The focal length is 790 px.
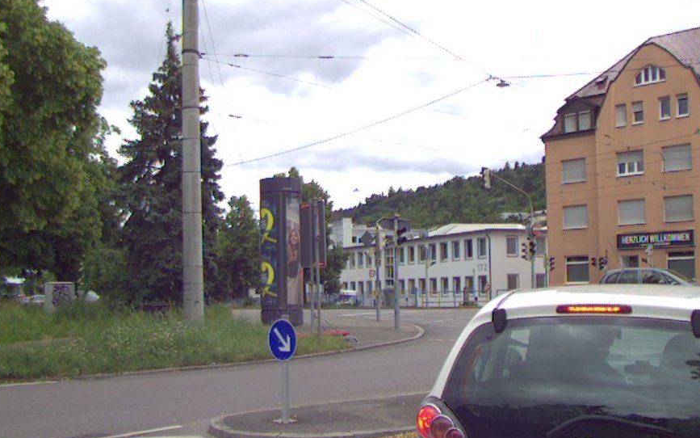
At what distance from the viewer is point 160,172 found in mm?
31135

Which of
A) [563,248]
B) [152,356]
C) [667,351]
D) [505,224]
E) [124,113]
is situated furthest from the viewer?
[505,224]

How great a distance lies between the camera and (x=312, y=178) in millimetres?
77685

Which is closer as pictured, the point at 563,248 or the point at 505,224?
the point at 563,248

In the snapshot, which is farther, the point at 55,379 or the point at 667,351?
the point at 55,379

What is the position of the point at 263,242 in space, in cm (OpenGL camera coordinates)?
(-292, -76, -2660)

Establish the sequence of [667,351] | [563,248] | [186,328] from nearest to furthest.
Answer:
[667,351] < [186,328] < [563,248]

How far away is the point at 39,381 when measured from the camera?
42.6 ft

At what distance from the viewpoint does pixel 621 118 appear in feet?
180

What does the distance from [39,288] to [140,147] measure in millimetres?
6586

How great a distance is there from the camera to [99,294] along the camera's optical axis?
3124cm

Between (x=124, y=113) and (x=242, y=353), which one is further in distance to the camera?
(x=124, y=113)

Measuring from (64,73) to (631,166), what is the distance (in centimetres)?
4422

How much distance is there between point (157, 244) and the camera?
30862 millimetres

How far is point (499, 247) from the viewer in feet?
237

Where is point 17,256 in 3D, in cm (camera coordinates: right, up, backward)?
(-1493, -162, -3494)

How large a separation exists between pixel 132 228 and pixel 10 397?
2084cm

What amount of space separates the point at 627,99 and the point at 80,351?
47076 mm

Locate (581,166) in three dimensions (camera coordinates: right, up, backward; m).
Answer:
(16.18, 3.45, -56.79)

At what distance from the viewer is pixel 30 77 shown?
18389mm

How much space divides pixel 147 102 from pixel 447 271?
49.3m

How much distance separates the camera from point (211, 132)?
108 feet

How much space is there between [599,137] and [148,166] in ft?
113
